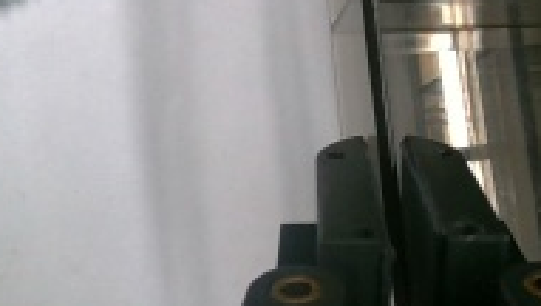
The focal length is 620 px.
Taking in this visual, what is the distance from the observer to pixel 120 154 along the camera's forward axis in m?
0.192

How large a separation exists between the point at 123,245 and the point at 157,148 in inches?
1.20

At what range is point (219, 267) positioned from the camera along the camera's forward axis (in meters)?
0.191

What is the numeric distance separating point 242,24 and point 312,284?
14.1 cm

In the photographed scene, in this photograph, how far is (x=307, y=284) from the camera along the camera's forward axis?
0.072 m

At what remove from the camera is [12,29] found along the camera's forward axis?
0.635ft

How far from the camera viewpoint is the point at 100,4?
7.75 inches

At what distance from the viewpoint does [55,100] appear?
19.3cm

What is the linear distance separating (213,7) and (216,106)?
32 millimetres

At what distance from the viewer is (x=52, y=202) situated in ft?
0.621

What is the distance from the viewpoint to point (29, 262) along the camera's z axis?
0.187 metres

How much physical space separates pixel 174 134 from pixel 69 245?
0.045 meters

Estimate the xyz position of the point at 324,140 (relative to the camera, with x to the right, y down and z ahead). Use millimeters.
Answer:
(18, -4, 198)

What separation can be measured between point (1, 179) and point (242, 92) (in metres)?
0.075

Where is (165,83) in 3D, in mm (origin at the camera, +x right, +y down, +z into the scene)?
(-32, -22, 196)

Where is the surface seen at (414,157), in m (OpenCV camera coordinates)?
(0.023, 0.001, 0.098)

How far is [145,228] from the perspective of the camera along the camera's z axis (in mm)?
191
